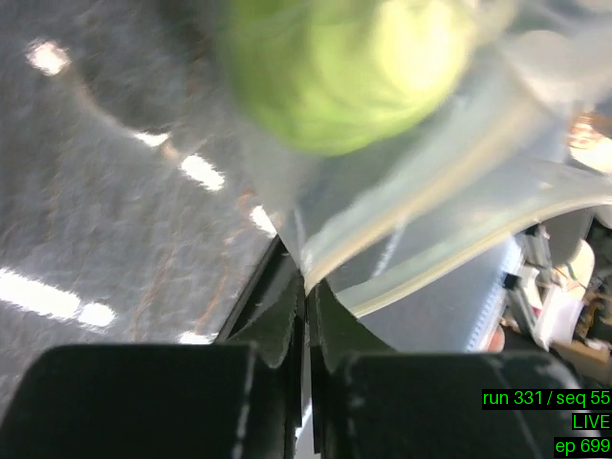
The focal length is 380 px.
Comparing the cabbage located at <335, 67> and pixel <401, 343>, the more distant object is pixel <401, 343>.
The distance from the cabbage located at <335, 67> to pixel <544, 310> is 35.6 inches.
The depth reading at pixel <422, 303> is 18.4 inches.
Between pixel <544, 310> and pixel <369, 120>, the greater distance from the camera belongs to pixel <544, 310>.
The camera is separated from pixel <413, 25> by 4.5 inches.
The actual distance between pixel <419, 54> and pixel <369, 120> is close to 1.1 inches.
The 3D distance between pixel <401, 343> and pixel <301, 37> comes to 15.8 inches.
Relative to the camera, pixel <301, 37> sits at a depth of 5.0 inches.
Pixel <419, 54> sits 4.7 inches from the camera.
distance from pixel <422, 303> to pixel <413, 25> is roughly 15.7 inches
